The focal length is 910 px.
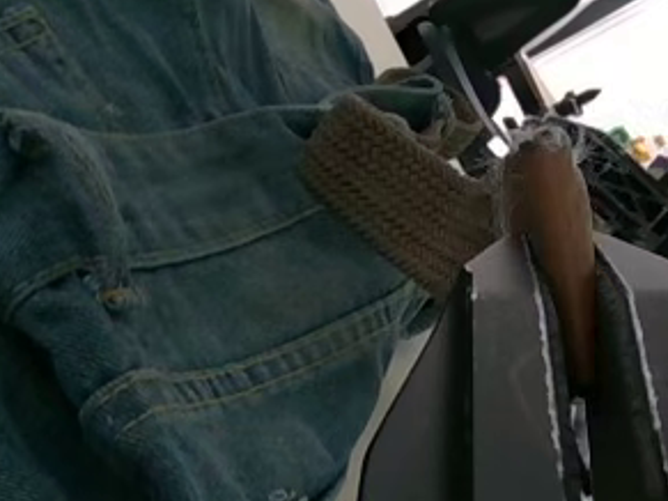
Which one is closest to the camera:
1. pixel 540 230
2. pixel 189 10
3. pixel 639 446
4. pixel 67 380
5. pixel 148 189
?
pixel 639 446

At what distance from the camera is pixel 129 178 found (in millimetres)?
269

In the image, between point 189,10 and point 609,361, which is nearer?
point 609,361

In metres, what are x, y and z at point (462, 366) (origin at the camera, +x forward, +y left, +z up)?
(0.073, -0.010, -0.009)

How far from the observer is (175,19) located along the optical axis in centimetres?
36.1

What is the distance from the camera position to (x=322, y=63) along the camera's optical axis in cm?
50.3

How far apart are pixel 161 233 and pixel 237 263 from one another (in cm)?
2.8

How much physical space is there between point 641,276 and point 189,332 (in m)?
0.18

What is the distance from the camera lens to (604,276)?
0.276ft

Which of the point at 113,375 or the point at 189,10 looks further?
the point at 189,10

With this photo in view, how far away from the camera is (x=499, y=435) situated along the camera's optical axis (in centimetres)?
6.5

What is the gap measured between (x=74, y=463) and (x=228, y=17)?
25.5 centimetres

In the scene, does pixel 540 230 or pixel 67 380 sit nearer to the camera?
pixel 540 230

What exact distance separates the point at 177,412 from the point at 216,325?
0.209 feet

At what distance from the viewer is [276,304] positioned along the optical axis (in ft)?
0.95

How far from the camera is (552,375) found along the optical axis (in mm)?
70

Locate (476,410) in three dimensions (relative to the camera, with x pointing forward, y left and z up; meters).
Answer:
(0.067, -0.011, -0.012)

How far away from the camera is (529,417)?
0.07 metres

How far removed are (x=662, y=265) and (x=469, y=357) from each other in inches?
0.96

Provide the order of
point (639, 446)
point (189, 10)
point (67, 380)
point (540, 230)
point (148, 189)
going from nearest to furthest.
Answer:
point (639, 446), point (540, 230), point (67, 380), point (148, 189), point (189, 10)

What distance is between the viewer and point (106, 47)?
308mm

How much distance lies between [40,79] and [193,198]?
57 mm

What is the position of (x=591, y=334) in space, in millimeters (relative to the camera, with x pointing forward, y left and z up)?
(82, -24, -8)
